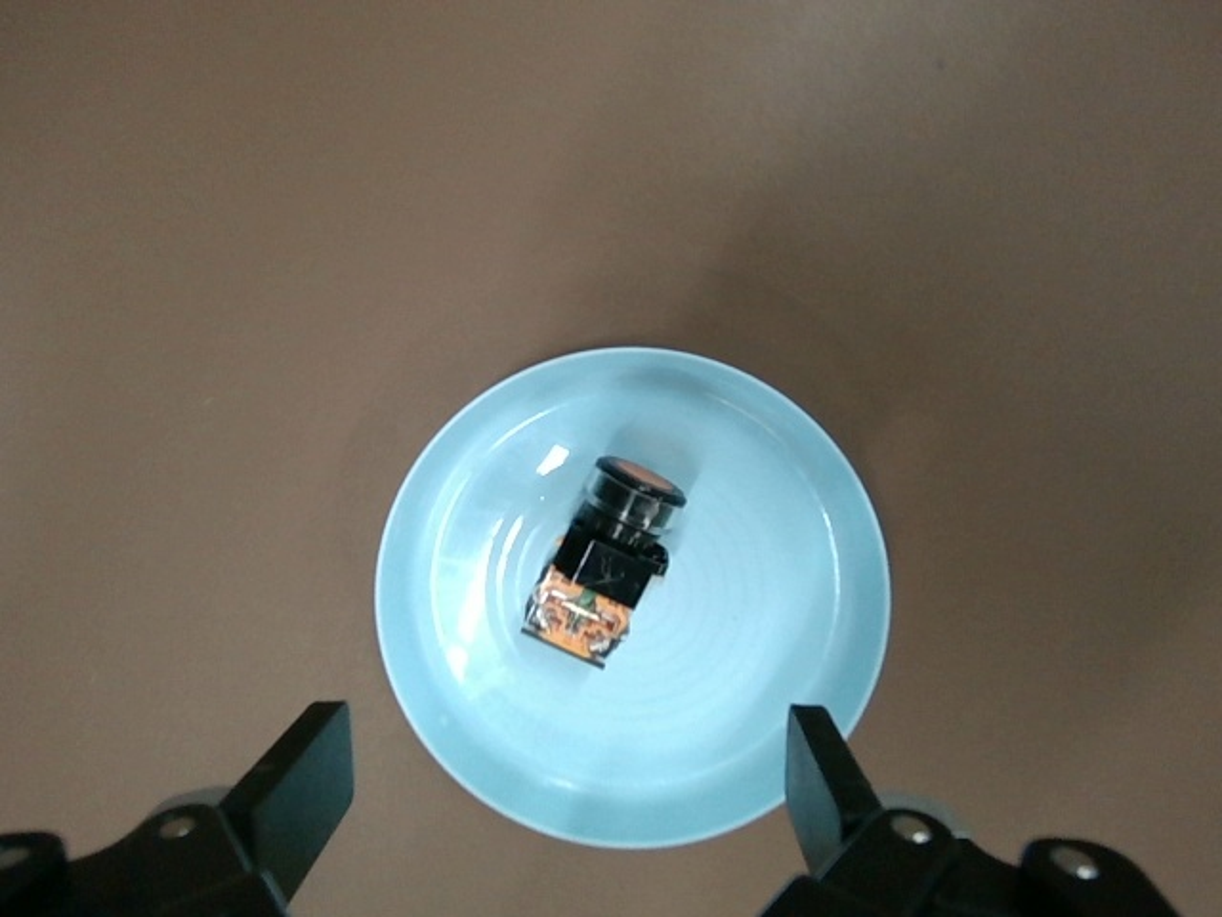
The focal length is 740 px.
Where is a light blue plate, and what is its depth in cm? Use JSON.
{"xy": [655, 749], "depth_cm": 28.3}
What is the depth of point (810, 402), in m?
0.273
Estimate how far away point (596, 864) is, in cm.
29.7
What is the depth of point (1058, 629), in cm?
28.1
